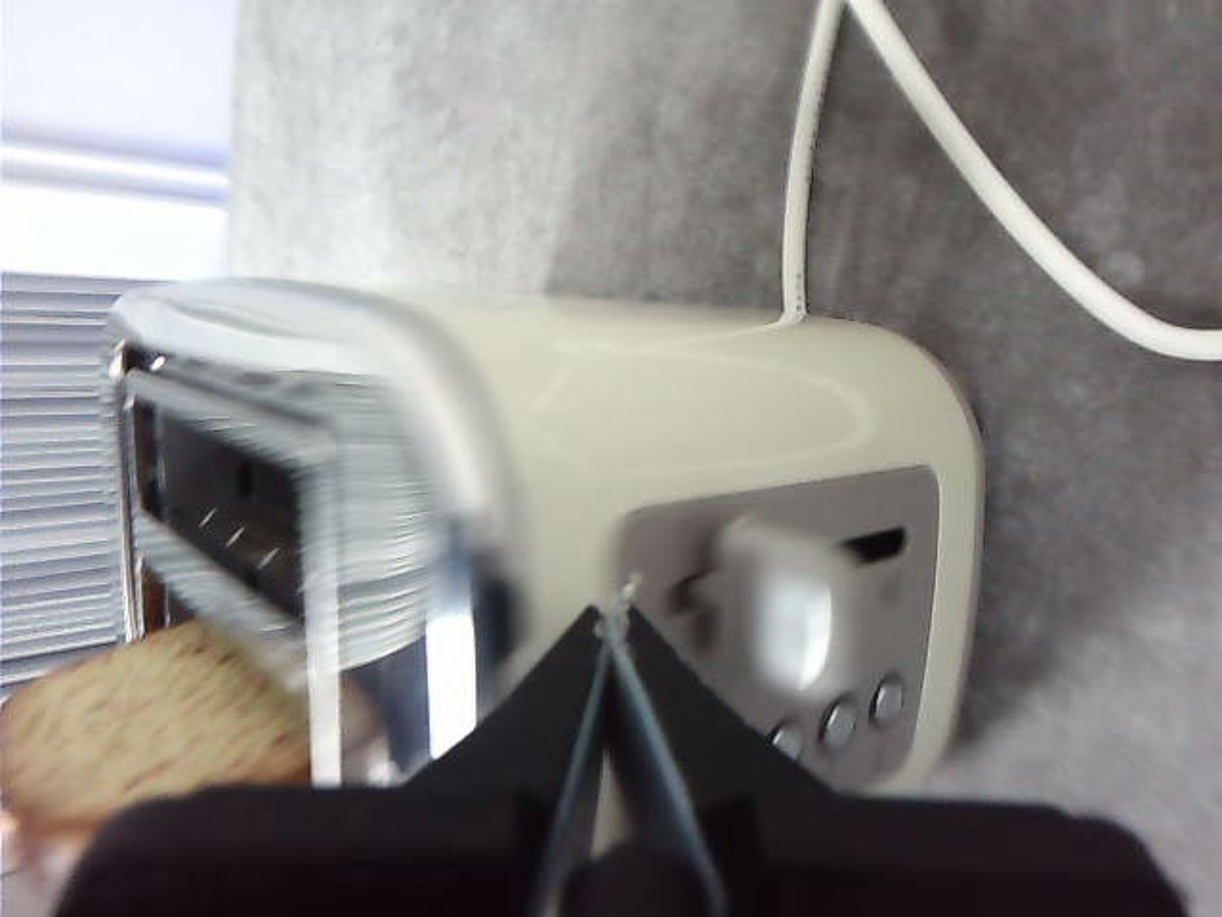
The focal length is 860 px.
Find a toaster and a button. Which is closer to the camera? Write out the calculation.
Toaster: at (392, 488), depth ≈ 15.8 cm
Button: at (888, 696), depth ≈ 23.1 cm
Comparison: 15.8 < 23.1
Answer: toaster
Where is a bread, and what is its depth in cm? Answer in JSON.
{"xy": [167, 715], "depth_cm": 23.7}
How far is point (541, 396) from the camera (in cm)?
16.1
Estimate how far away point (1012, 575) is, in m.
0.265
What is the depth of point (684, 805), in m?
0.078
